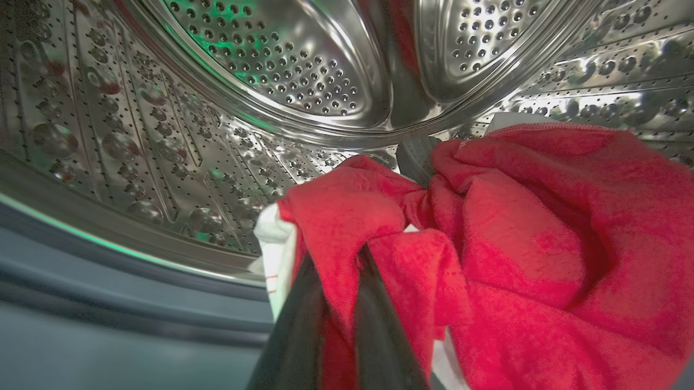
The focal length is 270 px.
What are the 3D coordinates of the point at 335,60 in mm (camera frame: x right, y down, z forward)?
(-15, -189, 328)

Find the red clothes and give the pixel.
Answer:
(515,227)

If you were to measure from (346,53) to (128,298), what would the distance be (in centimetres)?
33.5

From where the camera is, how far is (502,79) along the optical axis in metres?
0.31

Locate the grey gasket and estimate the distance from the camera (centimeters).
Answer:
[109, 303], 11.3 centimeters

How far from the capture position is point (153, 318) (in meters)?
0.12

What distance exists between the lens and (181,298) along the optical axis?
0.13 m

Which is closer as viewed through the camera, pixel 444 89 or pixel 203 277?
pixel 203 277

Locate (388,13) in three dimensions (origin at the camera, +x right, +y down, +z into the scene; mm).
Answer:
(45, -219, 285)

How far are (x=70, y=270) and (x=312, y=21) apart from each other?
0.33 metres

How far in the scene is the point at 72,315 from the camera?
0.10 m

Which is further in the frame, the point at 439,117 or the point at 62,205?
the point at 439,117

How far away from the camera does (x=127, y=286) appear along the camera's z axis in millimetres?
120

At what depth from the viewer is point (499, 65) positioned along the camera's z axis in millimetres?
306

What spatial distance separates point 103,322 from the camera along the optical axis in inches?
4.27

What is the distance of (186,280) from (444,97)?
0.34m

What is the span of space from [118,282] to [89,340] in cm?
2.6

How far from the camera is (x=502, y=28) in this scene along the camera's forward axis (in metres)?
0.28

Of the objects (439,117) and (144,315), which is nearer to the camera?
(144,315)

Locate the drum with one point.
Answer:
(282,65)
